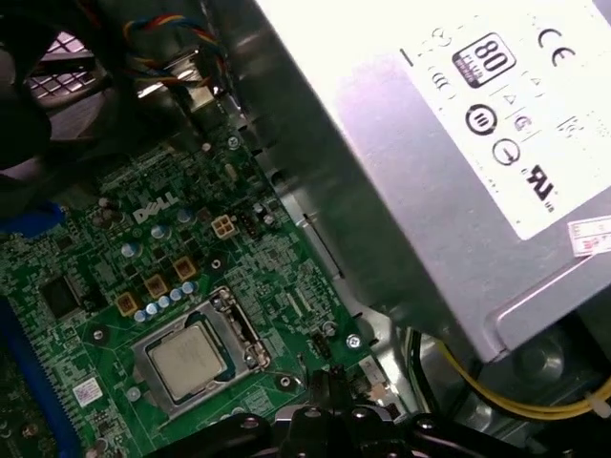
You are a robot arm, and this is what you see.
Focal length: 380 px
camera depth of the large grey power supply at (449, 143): 7.6 cm
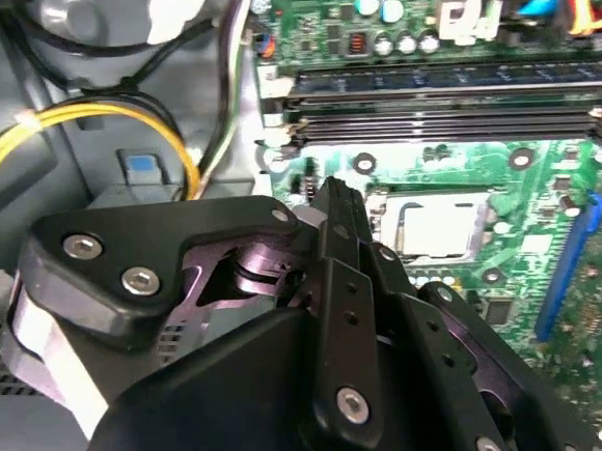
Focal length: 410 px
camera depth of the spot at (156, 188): 23.0 cm
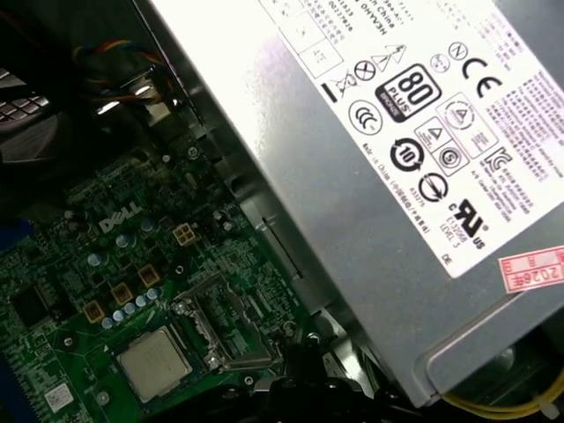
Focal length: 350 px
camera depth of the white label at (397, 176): 6.9 cm
